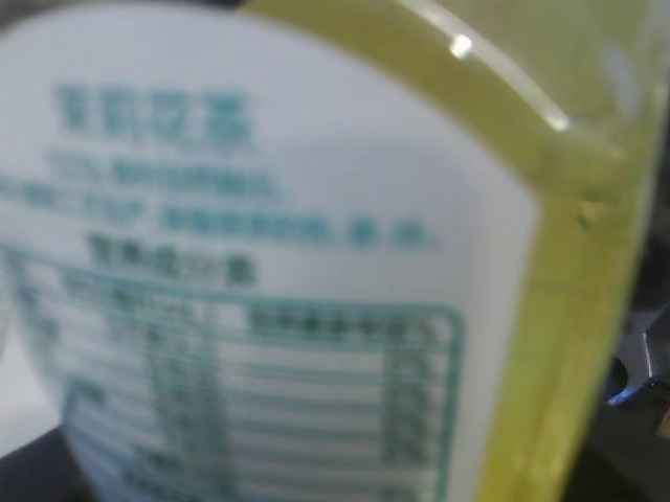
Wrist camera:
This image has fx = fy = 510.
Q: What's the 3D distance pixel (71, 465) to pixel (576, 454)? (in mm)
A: approx. 72 mm
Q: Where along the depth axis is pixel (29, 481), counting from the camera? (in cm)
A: approx. 6.5 cm
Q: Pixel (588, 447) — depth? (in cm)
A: approx. 7.5 cm
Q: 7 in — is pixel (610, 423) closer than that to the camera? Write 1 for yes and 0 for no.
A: 1
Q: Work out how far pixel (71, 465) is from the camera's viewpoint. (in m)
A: approx. 0.070 m
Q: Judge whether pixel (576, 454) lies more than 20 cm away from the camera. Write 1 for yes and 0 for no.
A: 0
